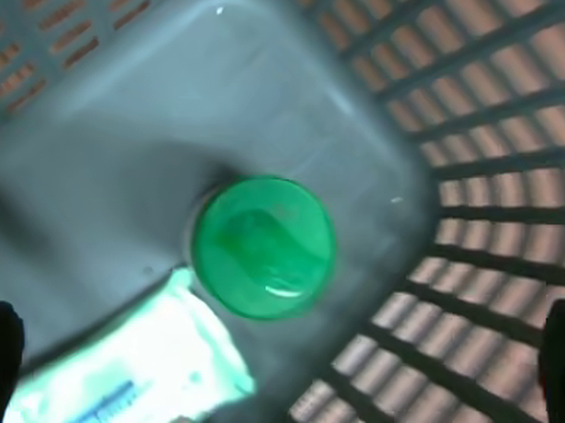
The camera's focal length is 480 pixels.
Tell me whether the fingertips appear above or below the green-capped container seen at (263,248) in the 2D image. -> In the 2D image, the fingertips are below the green-capped container seen at (263,248).
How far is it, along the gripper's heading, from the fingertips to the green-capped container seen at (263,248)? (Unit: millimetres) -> 74 millimetres ahead.
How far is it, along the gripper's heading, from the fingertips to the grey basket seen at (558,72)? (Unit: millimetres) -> 132 millimetres ahead.
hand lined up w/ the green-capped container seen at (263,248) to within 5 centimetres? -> yes
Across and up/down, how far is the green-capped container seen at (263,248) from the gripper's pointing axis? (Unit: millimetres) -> It's 1 millimetre to the left and 35 millimetres down.
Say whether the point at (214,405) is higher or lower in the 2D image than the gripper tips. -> In the 2D image, the point at (214,405) appears lower than the gripper tips.
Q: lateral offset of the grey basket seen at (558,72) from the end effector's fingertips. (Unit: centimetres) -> Should be 12.8 centimetres to the right.
